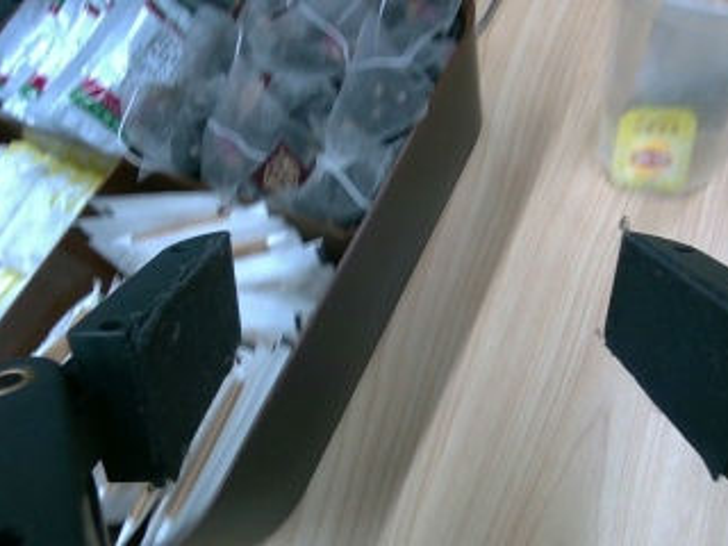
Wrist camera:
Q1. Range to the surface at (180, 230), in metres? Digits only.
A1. 0.194

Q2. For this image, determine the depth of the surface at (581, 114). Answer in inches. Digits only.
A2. 9.0

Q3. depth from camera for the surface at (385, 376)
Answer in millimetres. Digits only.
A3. 201

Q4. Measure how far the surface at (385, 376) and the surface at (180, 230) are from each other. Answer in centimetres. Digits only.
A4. 9.9

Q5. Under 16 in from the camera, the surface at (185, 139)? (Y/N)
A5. Y

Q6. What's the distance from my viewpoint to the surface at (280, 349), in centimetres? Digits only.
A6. 16.2

